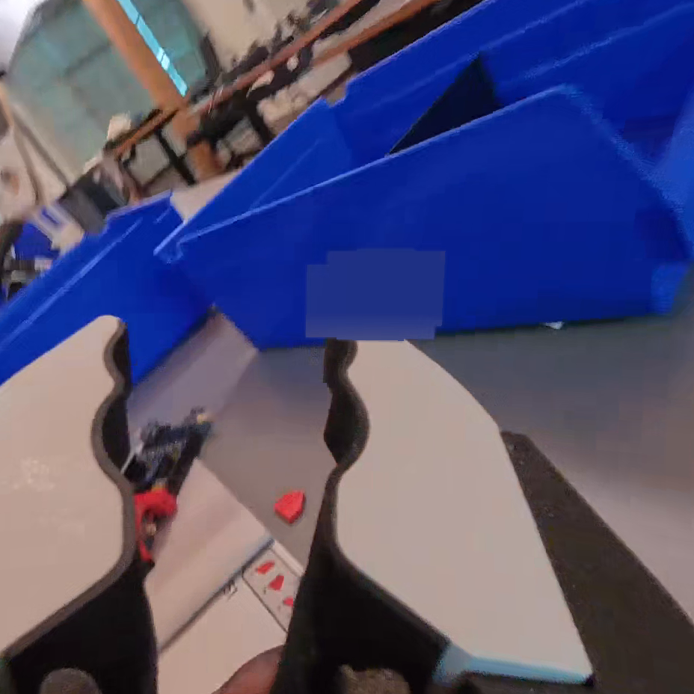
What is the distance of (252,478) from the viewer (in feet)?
1.04

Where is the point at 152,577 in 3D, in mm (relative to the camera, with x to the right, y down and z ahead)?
(-99, 117, 286)

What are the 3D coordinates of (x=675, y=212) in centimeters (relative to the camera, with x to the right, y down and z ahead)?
(10.0, -4.2, 21.8)

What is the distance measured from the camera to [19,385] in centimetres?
9.3

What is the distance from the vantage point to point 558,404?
25.5 cm

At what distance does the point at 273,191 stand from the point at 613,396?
30.2 cm

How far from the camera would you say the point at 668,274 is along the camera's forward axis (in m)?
0.25

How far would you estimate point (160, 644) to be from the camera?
9.66 inches

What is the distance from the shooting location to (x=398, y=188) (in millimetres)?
260

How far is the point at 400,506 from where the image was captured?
82 millimetres

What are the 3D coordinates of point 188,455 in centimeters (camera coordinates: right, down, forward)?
(-9.9, 6.7, 35.2)

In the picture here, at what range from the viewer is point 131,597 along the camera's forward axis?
70 millimetres

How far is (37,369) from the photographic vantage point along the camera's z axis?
0.10 m

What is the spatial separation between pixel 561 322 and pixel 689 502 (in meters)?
0.11
